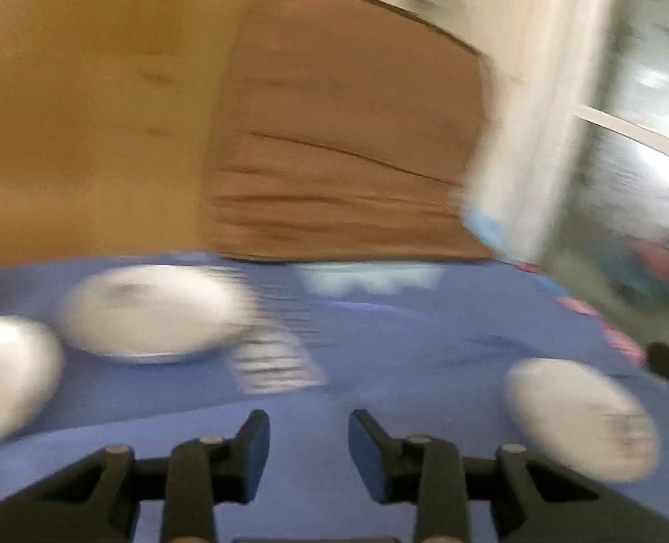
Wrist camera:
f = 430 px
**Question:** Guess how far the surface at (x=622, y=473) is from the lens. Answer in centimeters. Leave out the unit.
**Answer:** 19.8

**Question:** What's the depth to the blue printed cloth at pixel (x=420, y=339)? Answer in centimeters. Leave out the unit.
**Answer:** 32.0

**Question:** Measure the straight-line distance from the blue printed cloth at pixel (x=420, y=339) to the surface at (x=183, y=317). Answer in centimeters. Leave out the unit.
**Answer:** 17.6

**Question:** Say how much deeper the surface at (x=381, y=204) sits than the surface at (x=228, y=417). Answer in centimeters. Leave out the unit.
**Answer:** 33.1

